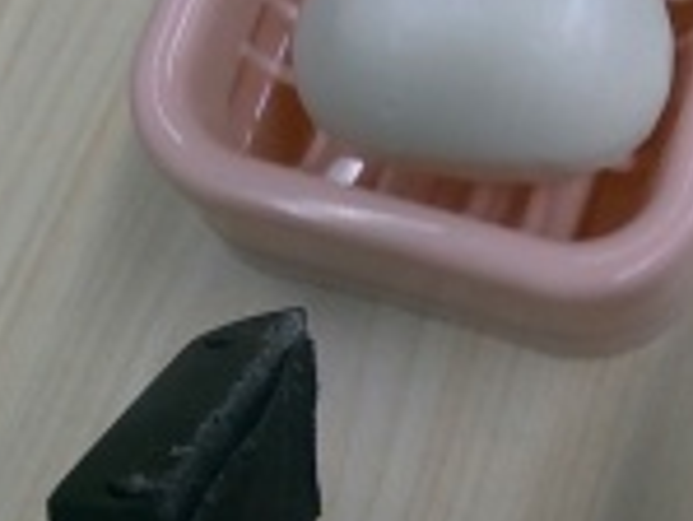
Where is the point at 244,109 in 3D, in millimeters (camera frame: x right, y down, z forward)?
(-15, -23, 165)

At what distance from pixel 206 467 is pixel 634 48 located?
80mm

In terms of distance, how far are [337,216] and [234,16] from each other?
0.040 m

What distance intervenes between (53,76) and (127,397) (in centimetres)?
6.0

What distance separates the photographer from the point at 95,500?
72 mm

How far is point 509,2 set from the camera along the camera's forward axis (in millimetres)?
125

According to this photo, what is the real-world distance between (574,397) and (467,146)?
4.8cm

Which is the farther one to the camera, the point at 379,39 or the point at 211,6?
the point at 211,6

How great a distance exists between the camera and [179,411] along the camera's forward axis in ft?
0.273

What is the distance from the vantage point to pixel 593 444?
0.153 meters

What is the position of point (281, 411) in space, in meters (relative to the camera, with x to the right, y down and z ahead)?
(-0.005, 0.013, 0.091)

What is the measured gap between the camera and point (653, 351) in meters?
0.154

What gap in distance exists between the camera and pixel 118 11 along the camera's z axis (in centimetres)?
19.3

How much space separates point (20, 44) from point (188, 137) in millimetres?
63

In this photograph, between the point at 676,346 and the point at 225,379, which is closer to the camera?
the point at 225,379

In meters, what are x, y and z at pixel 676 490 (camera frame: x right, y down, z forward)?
(0.051, 0.035, 0.148)

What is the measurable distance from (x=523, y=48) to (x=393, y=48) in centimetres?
1.6

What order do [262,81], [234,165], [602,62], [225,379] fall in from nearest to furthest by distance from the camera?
[225,379], [602,62], [234,165], [262,81]

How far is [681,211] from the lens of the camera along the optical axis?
127 millimetres

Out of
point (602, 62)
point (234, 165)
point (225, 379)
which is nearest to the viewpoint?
point (225, 379)

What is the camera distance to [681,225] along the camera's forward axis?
5.00 inches

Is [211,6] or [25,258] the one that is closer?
[211,6]

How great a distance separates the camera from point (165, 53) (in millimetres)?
153
